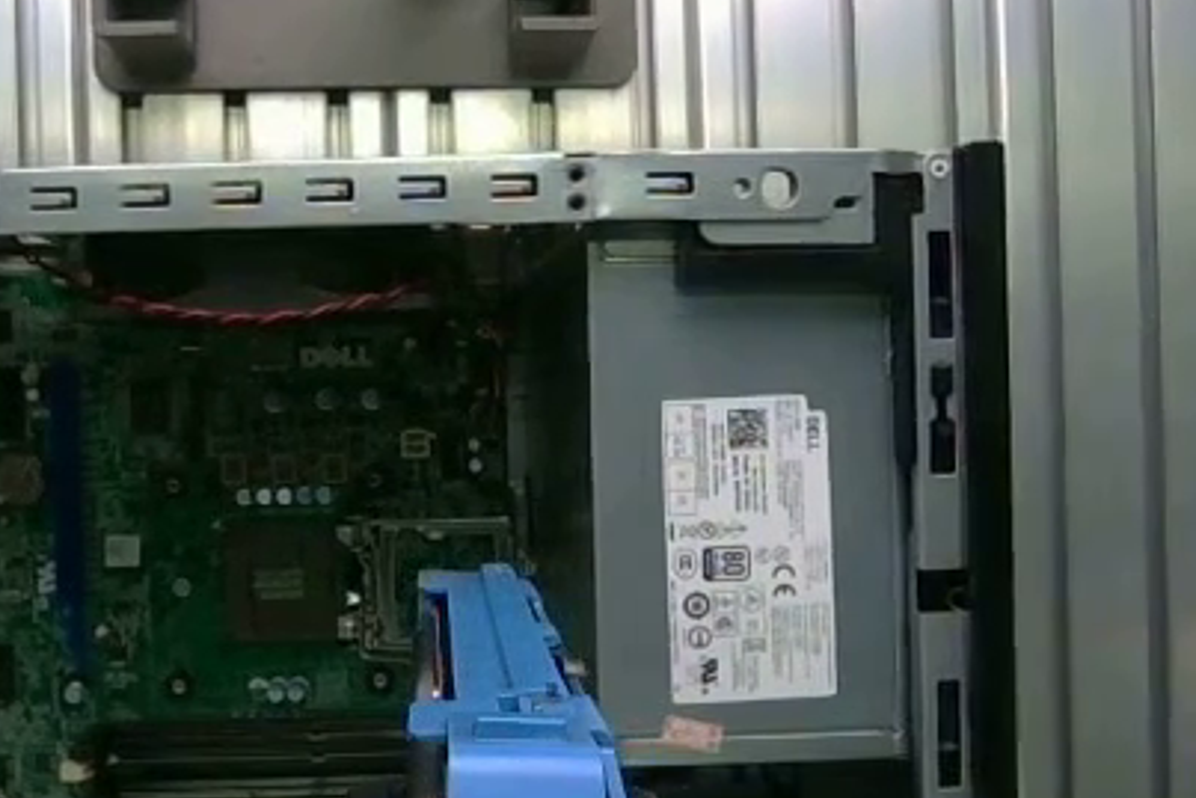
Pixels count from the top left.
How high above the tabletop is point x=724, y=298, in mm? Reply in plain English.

Its height is 157 mm.

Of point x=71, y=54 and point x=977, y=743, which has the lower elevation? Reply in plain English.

Point x=71, y=54 is lower.

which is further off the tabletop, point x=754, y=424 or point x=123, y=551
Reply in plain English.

It's point x=754, y=424.

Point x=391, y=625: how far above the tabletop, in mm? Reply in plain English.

It's 18 mm up.

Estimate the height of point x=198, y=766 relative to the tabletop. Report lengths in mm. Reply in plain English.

Its height is 18 mm.

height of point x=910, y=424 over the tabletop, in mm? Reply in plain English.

It's 164 mm up.

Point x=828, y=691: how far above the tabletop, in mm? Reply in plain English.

It's 157 mm up.

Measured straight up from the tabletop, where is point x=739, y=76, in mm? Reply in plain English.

It's 0 mm up.

